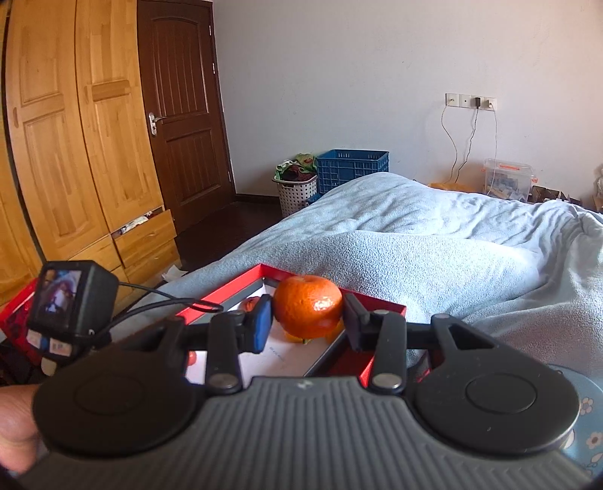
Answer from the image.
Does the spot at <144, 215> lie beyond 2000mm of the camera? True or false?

false

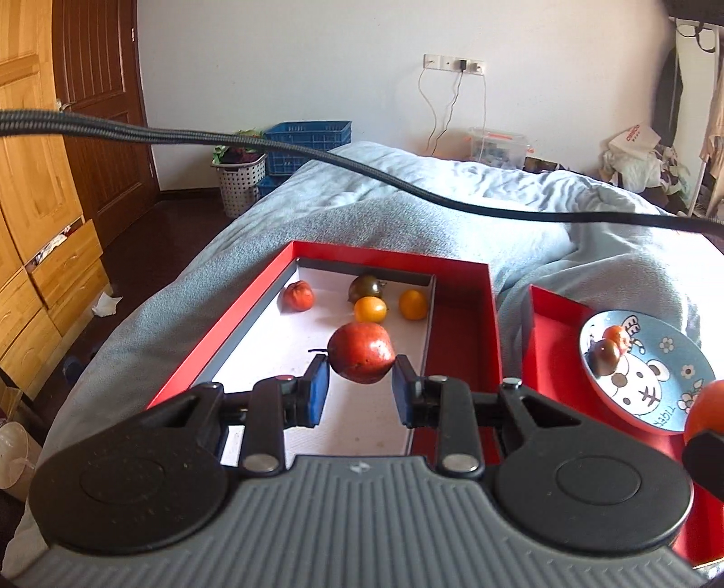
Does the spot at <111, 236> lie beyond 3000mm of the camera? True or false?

false

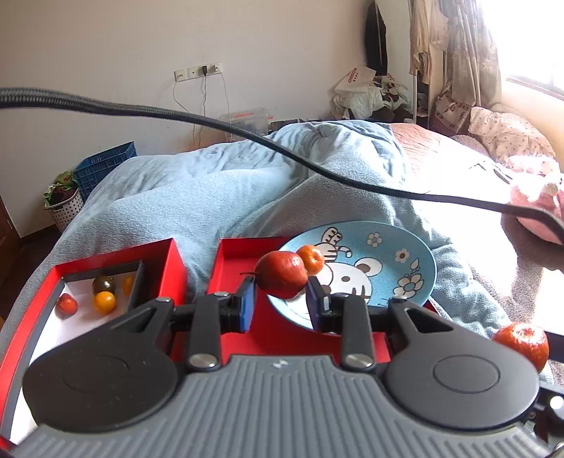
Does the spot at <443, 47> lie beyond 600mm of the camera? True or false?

true

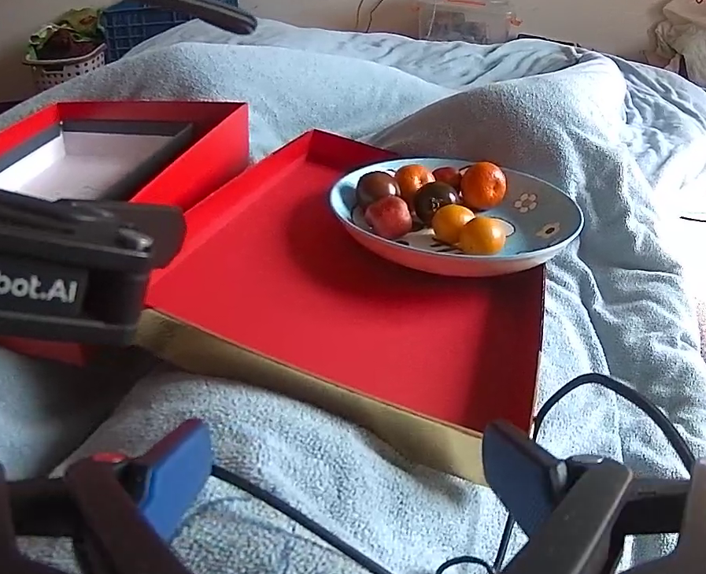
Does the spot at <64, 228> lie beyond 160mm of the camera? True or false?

false

